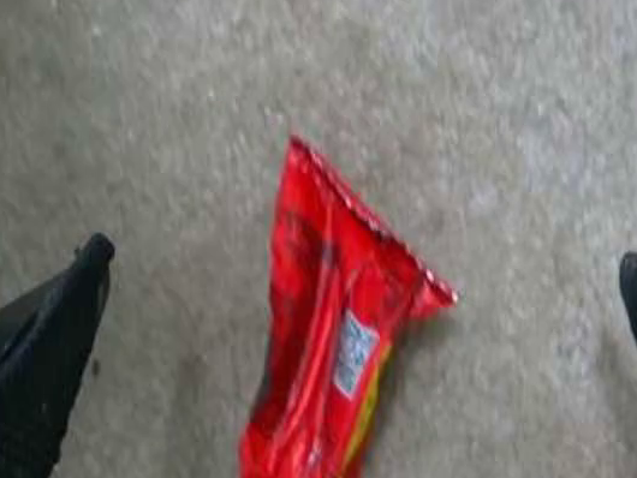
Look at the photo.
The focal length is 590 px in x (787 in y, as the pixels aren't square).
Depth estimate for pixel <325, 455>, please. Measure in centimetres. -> 13.5 cm from the camera.
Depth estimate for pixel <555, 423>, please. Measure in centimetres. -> 14.5 cm from the camera.
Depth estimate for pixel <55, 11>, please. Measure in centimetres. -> 19.4 cm from the camera.
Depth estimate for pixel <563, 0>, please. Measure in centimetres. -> 18.0 cm from the camera.
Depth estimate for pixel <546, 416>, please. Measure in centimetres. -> 14.5 cm from the camera.
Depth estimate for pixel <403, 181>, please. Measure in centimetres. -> 16.6 cm from the camera.
